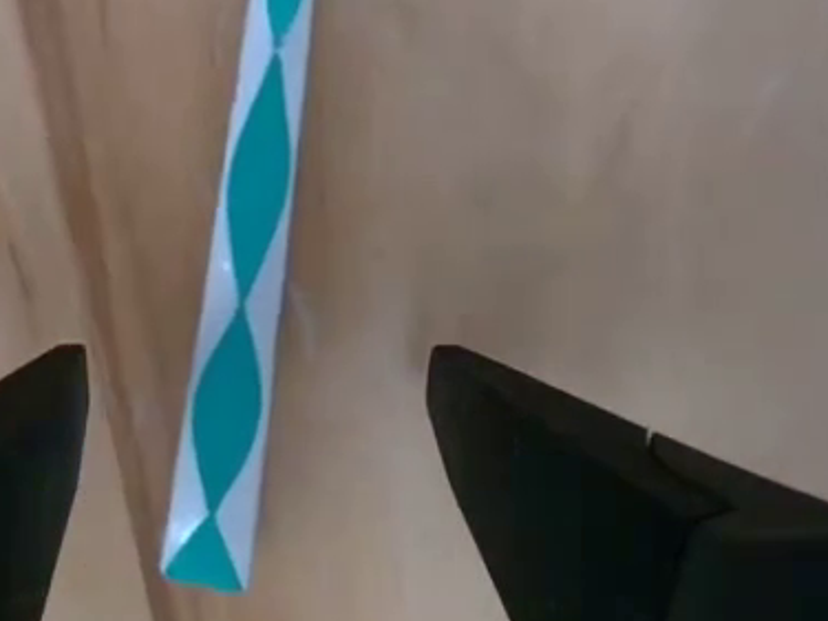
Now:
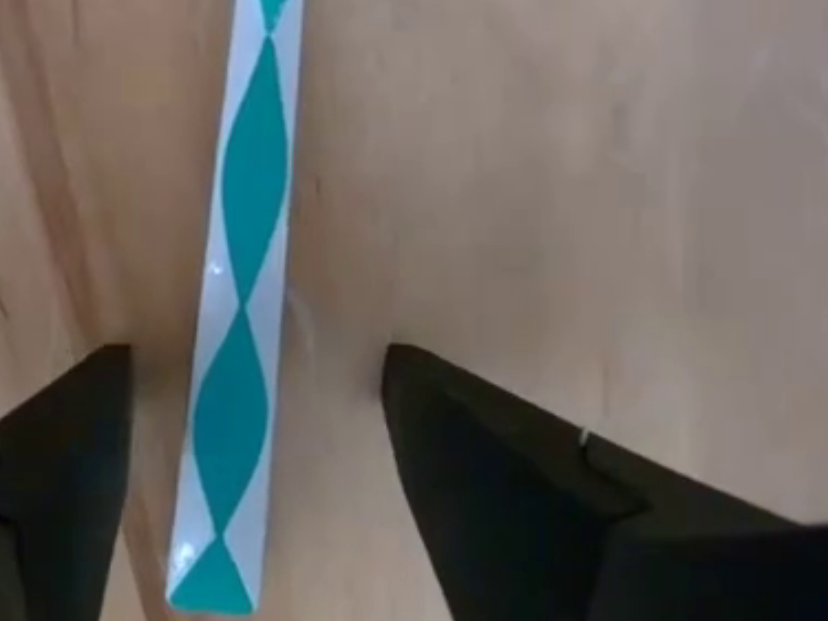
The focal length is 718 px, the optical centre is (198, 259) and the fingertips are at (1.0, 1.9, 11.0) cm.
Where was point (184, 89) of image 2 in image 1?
[199, 97]
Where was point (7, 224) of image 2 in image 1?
[33, 212]
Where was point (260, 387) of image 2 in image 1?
[256, 377]
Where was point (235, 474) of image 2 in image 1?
[229, 456]
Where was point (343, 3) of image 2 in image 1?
[352, 18]
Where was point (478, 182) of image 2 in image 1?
[471, 193]
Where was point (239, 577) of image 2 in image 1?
[229, 555]
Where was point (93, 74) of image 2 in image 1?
[118, 79]
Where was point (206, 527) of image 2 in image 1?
[199, 505]
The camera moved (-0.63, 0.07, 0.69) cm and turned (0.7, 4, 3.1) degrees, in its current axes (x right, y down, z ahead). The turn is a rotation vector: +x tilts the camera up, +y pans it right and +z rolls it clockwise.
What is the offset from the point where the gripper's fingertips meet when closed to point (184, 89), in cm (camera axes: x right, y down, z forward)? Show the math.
Same point in image 1: (199, 97)
Lens distortion: small
With the camera's turn undone = (199, 97) rotated by (-0.7, -4, -3.1) degrees = (140, 107)
Shift in x = 140 - 184 = -44 px
Pixels from centre = 140 - 198 = -58 px
Depth = (focal length * move right - pixels from centre * move ahead) / shift = (718 * (-0.63) - (-58) * 0.69) / (-44) = (-452.34 - (-40.02)) / (-44) = -412.32 / (-44) = 9.4 cm
Right of the camera = (x - centre x) * depth / focal length = (184 - 198) * 9.4 / 718 = -0.2 cm
Down from the camera = (y - centre y) * depth / focal length = (89 - 259) * 9.4 / 718 = -2.2 cm
Offset = (right, down, depth) - fingertips = (-0.2, -2.2, 9.4) - (1.0, 1.9, 11.0) = (-1.2, -4.1, -1.6) cm
Would closing now pinch that exact spot? no
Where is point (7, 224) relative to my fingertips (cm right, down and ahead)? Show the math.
Same point in image 1: (33, 212)
Lens distortion: small
With the camera's turn undone = (33, 212) rotated by (-0.7, -4, -3.1) degrees = (-23, 231)
Shift in x = -23 - 7 = -30 px
Pixels from centre = -23 - 198 = -221 px
Depth = (focal length * move right - pixels from centre * move ahead) / shift = (718 * (-0.63) - (-221) * 0.69) / (-30) = (-452.34 - (-152.49)) / (-30) = -299.85 / (-30) = 10.0 cm
Right of the camera = (x - centre x) * depth / focal length = (7 - 198) * 10.0 / 718 = -2.7 cm
Down from the camera = (y - centre y) * depth / focal length = (224 - 259) * 10.0 / 718 = -0.5 cm
Offset = (right, down, depth) - fingertips = (-2.7, -0.5, 10.0) - (1.0, 1.9, 11.0) = (-3.7, -2.4, -1.0) cm
Would closing now pinch that exact spot? no
